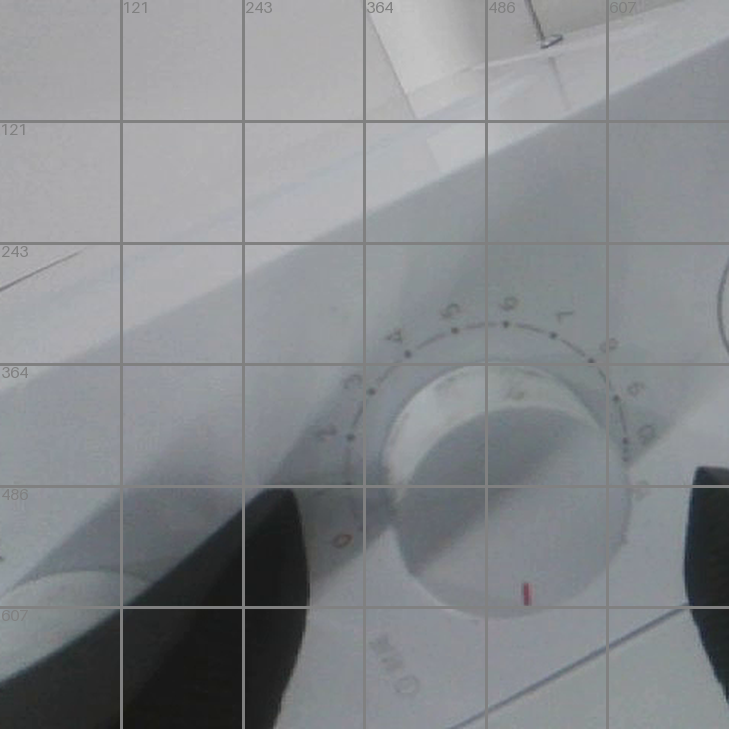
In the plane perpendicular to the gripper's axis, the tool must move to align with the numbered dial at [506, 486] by 4 mm to the right and 11 mm up.
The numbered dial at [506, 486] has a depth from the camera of 113 mm.
